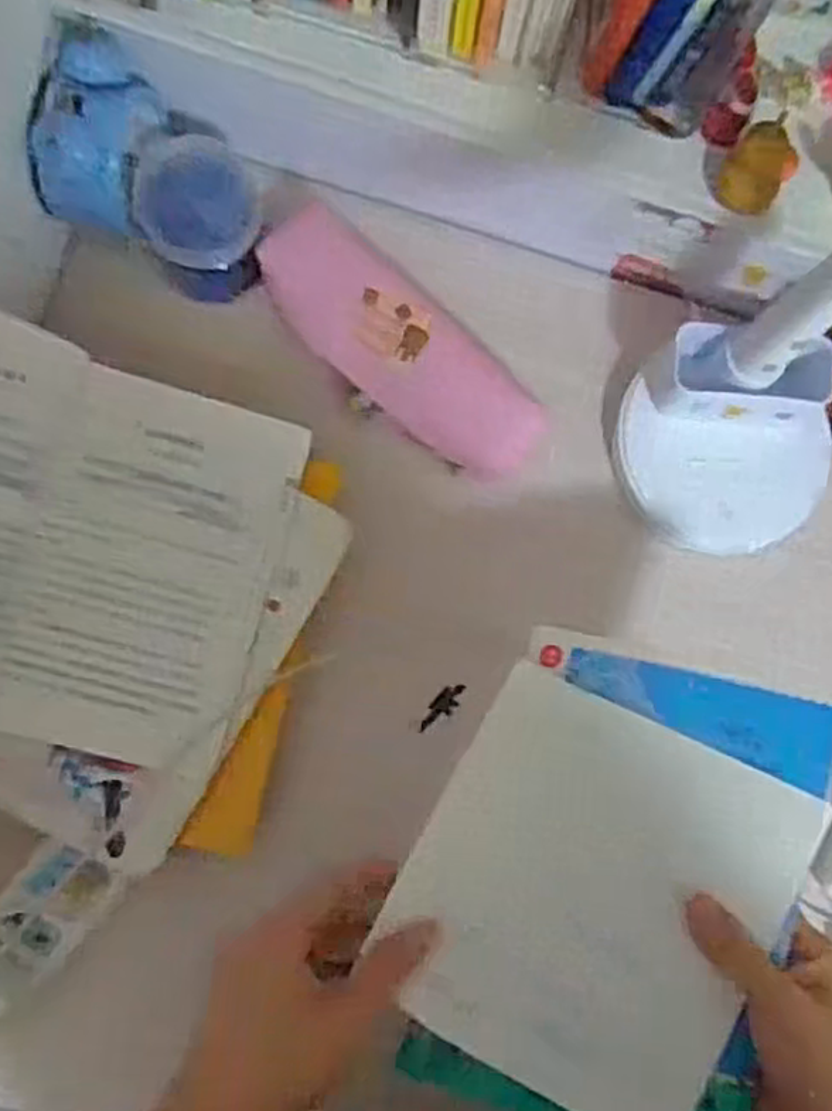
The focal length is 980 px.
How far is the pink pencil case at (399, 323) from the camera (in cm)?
59.7
